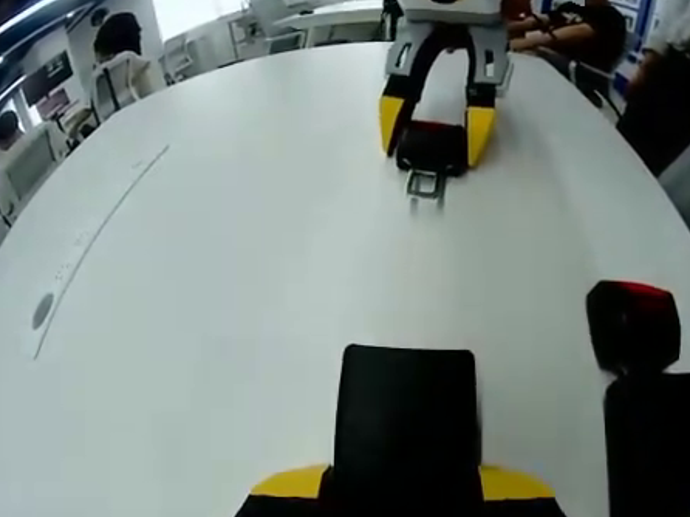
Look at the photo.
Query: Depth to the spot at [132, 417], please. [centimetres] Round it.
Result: 14
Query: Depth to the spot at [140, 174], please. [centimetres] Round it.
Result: 34
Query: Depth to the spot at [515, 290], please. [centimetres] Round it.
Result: 16
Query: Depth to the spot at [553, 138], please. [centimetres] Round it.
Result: 27
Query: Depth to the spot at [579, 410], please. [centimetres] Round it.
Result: 11
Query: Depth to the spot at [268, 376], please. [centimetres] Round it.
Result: 15
